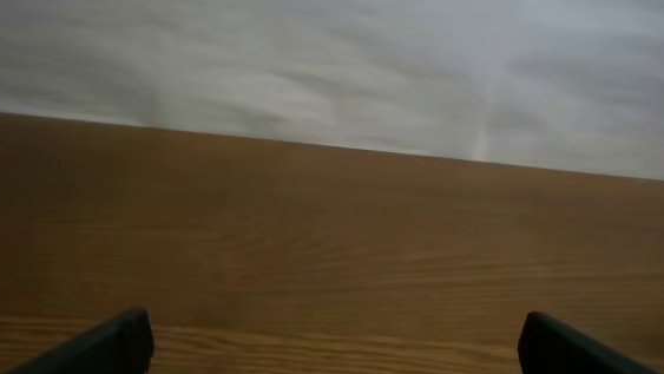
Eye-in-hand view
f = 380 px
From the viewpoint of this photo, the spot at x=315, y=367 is 28.2 cm away.
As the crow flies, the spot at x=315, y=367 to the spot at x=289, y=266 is 11.4 cm.
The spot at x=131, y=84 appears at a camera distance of 59.6 cm.
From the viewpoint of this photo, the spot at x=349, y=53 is 57.6 cm away.
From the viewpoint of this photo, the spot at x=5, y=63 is 57.9 cm away.
